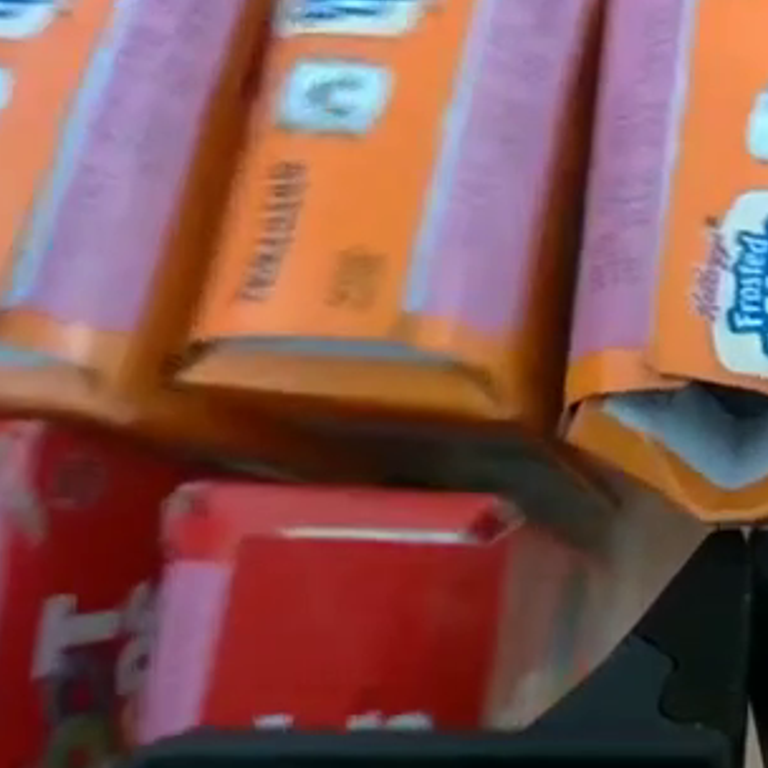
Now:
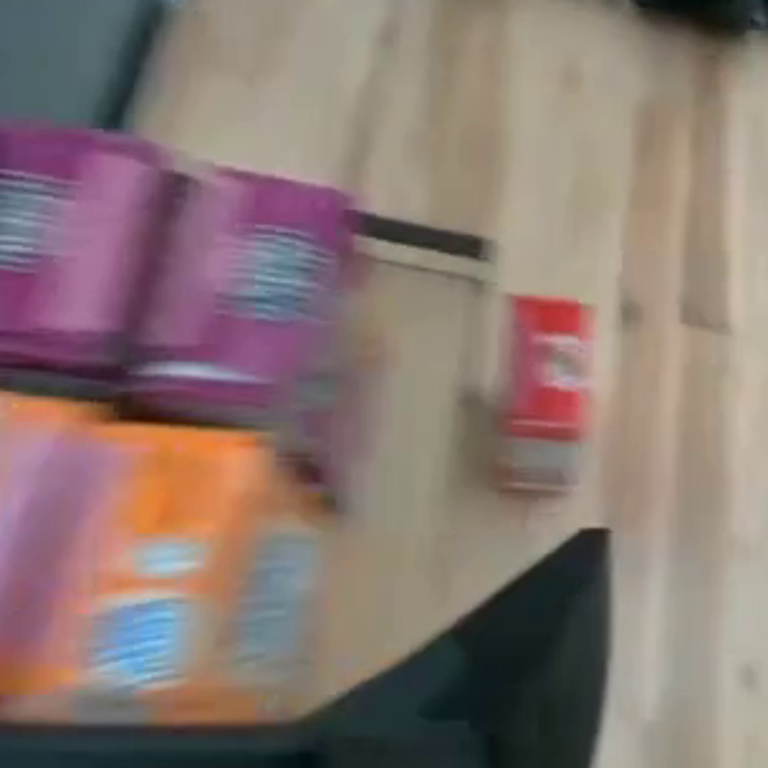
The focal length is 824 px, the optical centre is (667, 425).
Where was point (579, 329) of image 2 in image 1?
out of view
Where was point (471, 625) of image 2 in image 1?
on the gripper
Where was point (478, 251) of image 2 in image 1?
out of view
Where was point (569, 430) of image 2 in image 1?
out of view
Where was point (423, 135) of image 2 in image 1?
out of view
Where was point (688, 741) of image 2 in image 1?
out of view
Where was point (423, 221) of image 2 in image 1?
out of view
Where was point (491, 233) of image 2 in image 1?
out of view
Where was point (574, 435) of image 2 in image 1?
out of view
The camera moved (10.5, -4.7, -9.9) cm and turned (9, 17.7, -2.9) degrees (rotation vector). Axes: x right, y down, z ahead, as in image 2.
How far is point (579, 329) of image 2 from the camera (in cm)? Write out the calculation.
Match in image 1: out of view, so can't triangulate
Depth by eye ≈ 41.2 cm
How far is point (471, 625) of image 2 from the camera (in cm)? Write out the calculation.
Match in image 1: it moves with the camera, so can't triangulate
Depth by eye ≈ 7.7 cm
